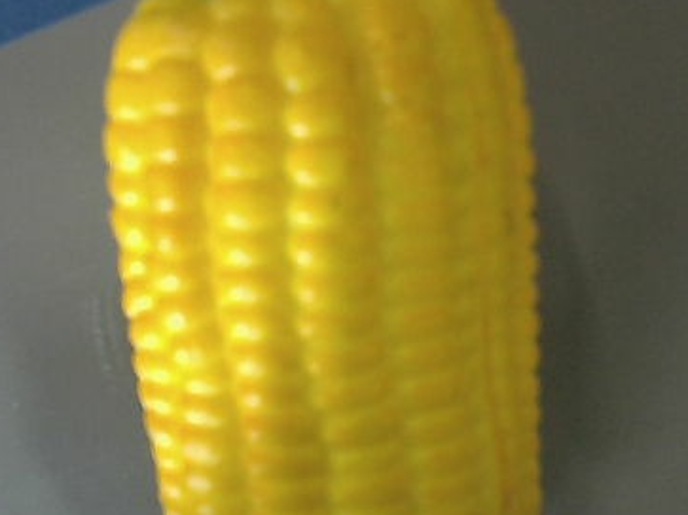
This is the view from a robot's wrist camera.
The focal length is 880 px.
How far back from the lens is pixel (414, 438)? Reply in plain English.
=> Pixel (414, 438) has a depth from the camera of 92 mm.
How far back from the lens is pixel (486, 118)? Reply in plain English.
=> Pixel (486, 118) has a depth from the camera of 94 mm.
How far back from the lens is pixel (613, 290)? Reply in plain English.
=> Pixel (613, 290) has a depth from the camera of 158 mm.
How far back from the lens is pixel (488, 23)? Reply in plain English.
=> Pixel (488, 23) has a depth from the camera of 96 mm.
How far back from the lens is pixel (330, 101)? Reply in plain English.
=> Pixel (330, 101) has a depth from the camera of 88 mm.
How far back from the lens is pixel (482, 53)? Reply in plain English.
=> Pixel (482, 53) has a depth from the camera of 94 mm.
